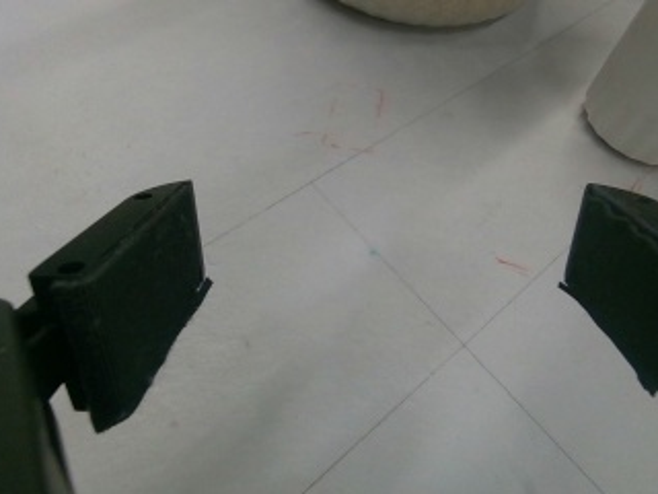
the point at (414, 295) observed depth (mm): 169
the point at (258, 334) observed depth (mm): 158
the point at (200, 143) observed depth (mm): 200
